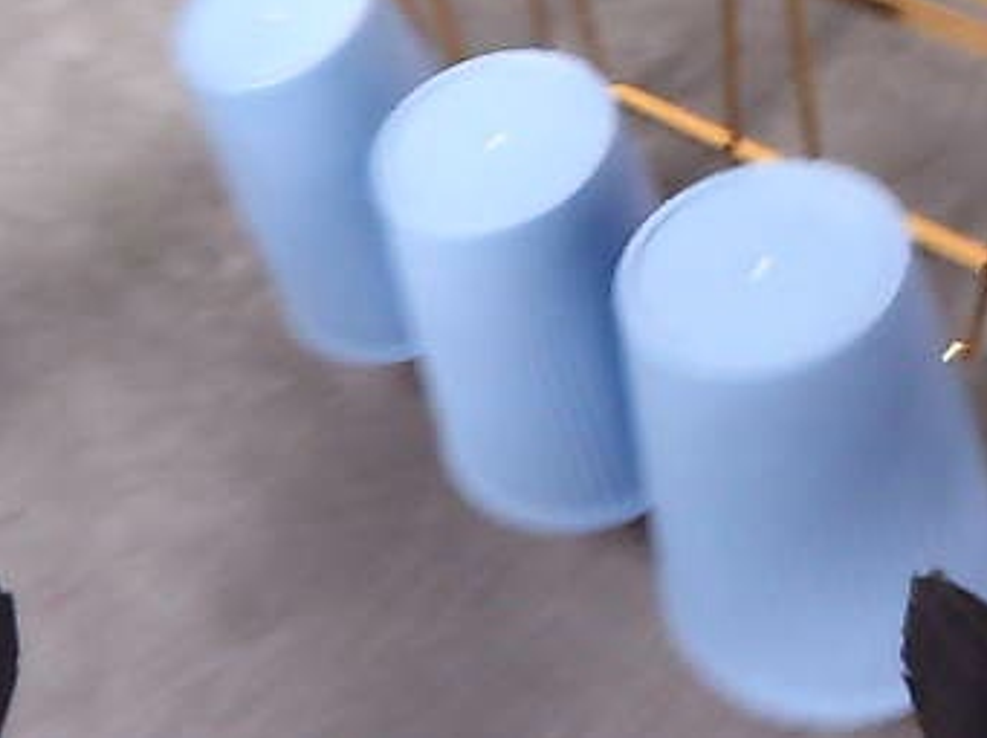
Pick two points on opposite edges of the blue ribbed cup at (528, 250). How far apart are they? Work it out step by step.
True span ≈ 12.6 cm
Edges: (480, 56), (598, 528)
Span in pixels = sqrt((598 - 480)^2 + (528 - 56)^2) = 487 px
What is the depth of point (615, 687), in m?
0.362
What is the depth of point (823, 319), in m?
0.238
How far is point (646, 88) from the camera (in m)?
0.489
